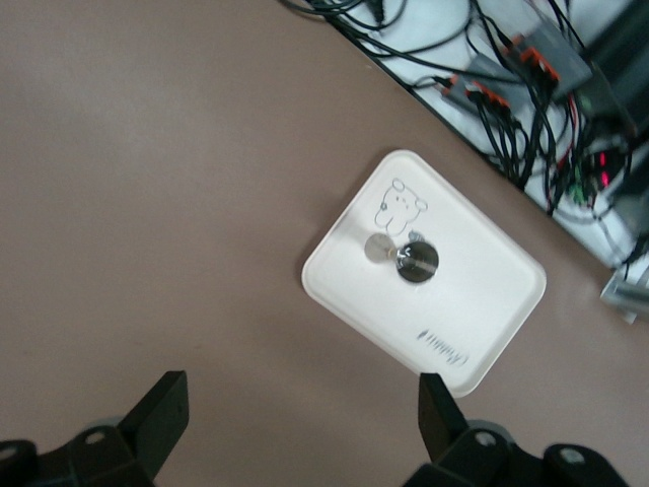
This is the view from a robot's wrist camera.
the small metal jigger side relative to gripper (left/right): right
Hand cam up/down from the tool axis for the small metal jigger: up
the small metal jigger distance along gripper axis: 23.7 centimeters
